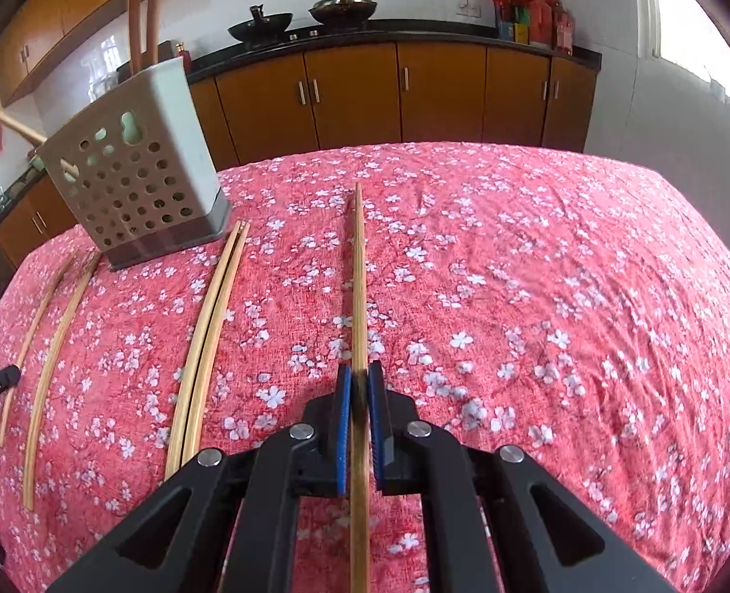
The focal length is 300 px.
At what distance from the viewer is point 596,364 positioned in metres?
0.119

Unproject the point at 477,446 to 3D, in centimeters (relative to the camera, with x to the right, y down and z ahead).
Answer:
(4.6, 6.1, 10.6)

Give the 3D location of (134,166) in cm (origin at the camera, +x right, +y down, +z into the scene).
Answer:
(-15.9, -9.0, 14.7)

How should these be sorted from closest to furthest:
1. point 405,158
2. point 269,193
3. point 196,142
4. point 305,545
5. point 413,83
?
point 305,545, point 196,142, point 269,193, point 405,158, point 413,83

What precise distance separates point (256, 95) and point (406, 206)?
3.917 feet

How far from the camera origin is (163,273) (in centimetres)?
19.5

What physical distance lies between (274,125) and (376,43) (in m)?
0.566

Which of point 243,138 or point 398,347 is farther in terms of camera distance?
point 243,138

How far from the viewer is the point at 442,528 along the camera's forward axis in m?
0.042

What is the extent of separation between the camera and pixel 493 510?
0.054 meters

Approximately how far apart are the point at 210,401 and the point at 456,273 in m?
0.151

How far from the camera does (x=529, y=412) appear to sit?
0.112m

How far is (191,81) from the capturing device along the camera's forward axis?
2.804 ft

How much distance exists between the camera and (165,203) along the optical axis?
178 mm

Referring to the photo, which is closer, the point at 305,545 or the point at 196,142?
the point at 305,545

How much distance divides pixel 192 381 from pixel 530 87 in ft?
5.470

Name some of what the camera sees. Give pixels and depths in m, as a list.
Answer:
- darker chopstick (359, 274): 0.169 m

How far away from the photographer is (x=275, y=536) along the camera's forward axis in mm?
40
